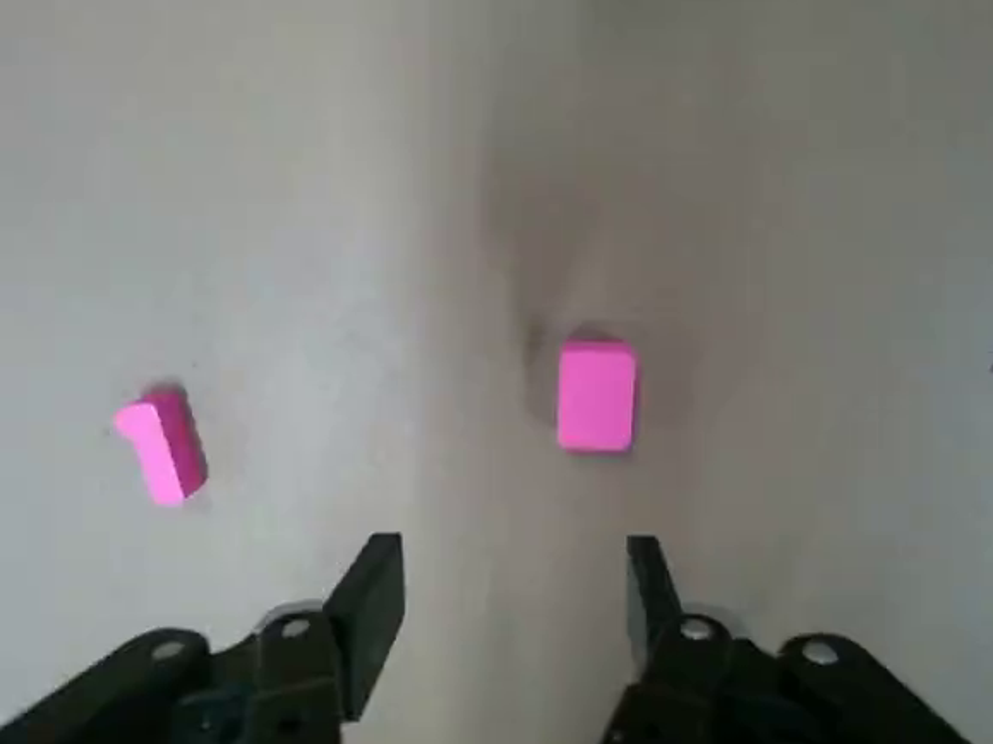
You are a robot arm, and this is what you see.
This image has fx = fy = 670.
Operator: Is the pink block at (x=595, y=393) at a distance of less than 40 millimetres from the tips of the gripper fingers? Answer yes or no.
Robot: No.
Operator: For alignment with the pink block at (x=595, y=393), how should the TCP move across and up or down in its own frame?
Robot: Right 21 millimetres, up 30 millimetres.
